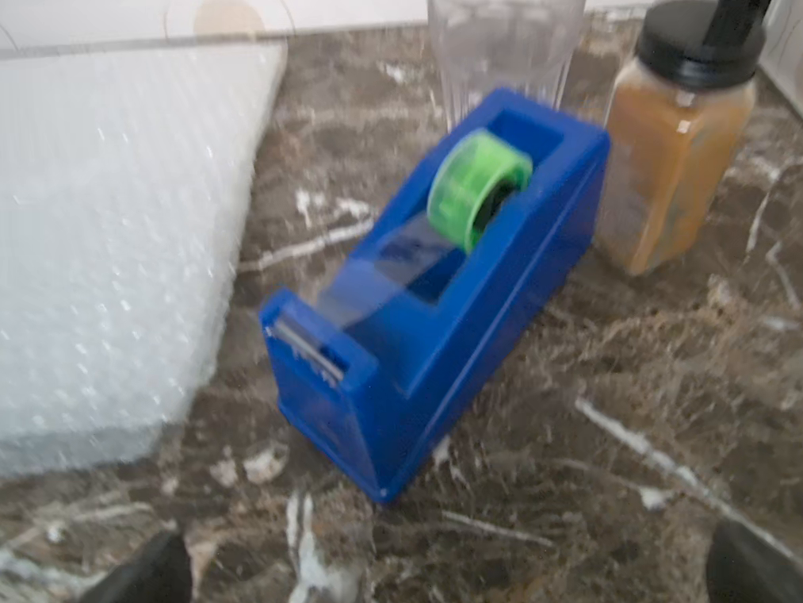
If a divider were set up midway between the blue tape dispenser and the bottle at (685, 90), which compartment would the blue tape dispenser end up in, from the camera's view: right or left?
left
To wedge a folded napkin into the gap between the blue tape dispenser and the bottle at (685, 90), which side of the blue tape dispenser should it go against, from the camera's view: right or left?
right
